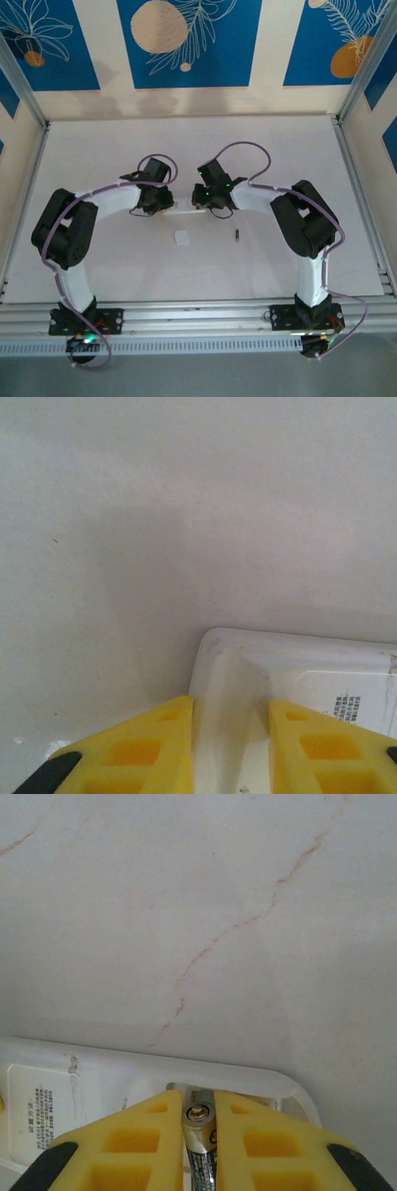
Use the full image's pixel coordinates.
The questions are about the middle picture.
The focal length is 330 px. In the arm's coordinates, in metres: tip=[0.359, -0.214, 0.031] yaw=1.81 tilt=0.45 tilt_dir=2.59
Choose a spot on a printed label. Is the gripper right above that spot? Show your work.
Printed label: at (336, 683)
Going straight down, the gripper lands at: (234, 716)
Error right in the image: about 0.032 m
Error up in the image: about 0.006 m
Image right, in the arm's axes = (cos(yaw), sin(yaw)) = (cos(1.81), sin(1.81)) = (-0.237, 0.972)
Image up, in the arm's axes = (-sin(yaw), cos(yaw)) = (-0.972, -0.237)
Move = error right * image right + error up * image up = 0.032 * (-0.237, 0.972) + 0.006 * (-0.972, -0.237) = (-0.013, 0.030) m
New position = tip + move = (0.359, -0.214) + (-0.013, 0.030) = (0.346, -0.184) m
Distance to move = sqrt((-0.013)^2 + 0.030^2) = 0.033 m
Lined up (within 0.02 m)? 0.033 >= 0.02, so no
